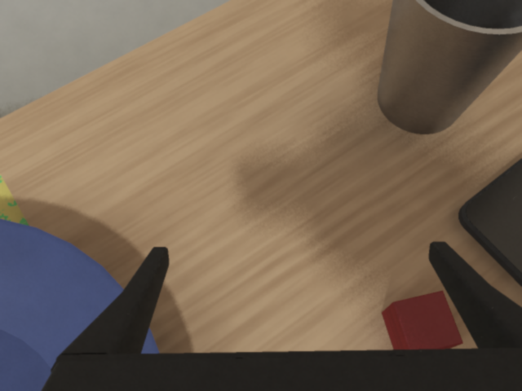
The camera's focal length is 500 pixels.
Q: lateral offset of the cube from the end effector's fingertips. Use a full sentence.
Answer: Seen from the wrist camera, the cube is offset from the fingertips by 6.2 cm right.
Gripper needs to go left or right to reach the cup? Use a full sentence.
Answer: Compared with the jaws, the cup is off to the right.
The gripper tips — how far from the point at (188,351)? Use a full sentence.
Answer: The point at (188,351) sits 10.9 cm from the gripper's fingertips.
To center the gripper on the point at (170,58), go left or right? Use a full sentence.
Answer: To center on the point at (170,58), the arm must translate left.
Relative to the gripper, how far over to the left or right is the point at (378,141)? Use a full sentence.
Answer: Compared with the fingertips, the point at (378,141) sits off to the side by 5.8 cm right.
